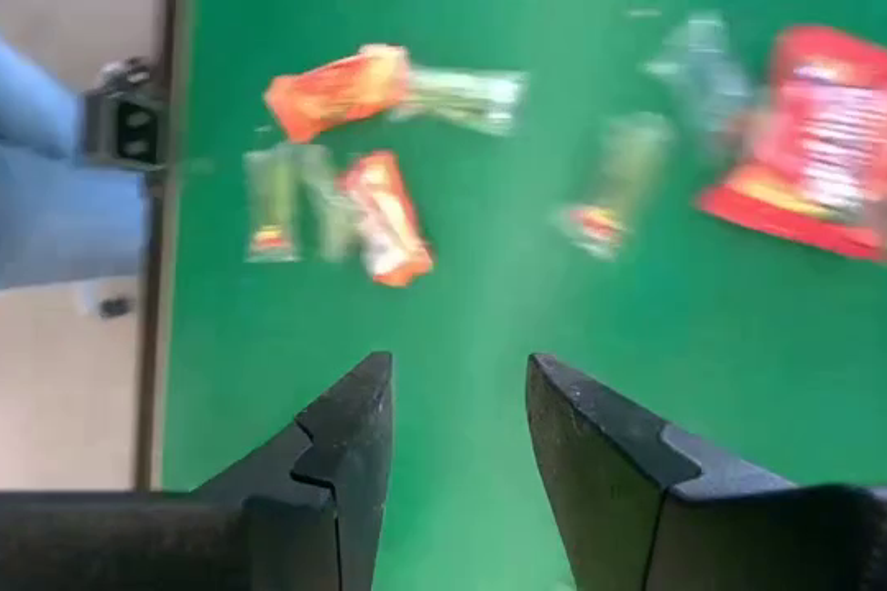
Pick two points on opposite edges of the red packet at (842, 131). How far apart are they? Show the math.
Actual size ~ 9.2 cm
Edge pixels: (792, 240), (882, 48)
Size in the image = sqrt((882 - 792)**2 + (240 - 48)**2) = 212 px
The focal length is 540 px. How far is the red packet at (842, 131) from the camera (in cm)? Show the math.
Distance = focal length * actual size / size in the image = 540 * 9.2 / 212 = 23.4 cm
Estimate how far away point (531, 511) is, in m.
0.303
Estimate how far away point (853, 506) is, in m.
0.037
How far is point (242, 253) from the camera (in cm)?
35.6
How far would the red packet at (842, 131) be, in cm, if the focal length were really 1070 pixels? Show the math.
Distance = focal length * actual size / size in the image = 1070 * 9.2 / 212 = 46.4 cm
